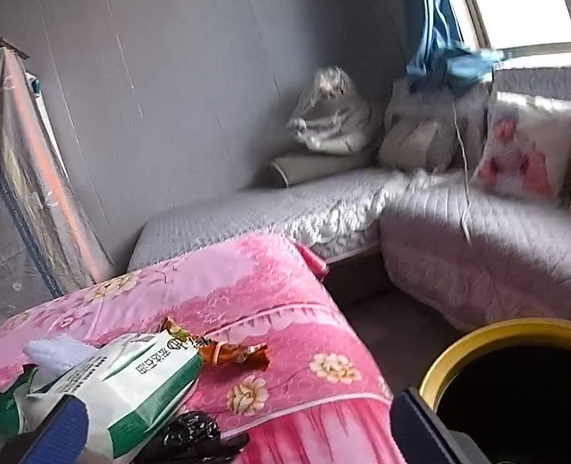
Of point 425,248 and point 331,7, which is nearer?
point 425,248

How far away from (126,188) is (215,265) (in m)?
1.560

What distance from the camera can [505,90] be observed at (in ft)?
4.293

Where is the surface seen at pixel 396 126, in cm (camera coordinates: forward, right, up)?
(194.5, 61.3, 59.0)

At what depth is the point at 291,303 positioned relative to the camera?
487mm

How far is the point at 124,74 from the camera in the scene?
1.862 m

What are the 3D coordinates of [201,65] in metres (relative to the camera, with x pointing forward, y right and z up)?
(1.996, -0.450, 0.982)

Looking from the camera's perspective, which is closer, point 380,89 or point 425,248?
point 425,248

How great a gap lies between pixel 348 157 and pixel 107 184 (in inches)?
53.33

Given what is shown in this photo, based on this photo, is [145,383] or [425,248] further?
[425,248]

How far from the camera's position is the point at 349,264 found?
1390mm

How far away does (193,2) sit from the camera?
1.892 m

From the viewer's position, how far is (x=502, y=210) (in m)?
0.996

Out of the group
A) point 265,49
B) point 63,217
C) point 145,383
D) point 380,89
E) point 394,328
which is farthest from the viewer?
point 380,89

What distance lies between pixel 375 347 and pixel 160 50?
188.6cm

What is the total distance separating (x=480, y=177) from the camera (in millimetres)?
1263

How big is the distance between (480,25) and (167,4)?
179.9 cm

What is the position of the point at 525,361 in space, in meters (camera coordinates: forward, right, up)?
(0.353, 0.285, -0.134)

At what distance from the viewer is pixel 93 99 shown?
1832 mm

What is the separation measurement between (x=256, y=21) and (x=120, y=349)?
2224mm

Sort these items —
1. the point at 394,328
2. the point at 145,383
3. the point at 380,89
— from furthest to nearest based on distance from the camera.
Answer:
the point at 380,89, the point at 394,328, the point at 145,383

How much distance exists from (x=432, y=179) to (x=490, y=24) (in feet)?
3.851

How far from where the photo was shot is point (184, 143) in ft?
6.762
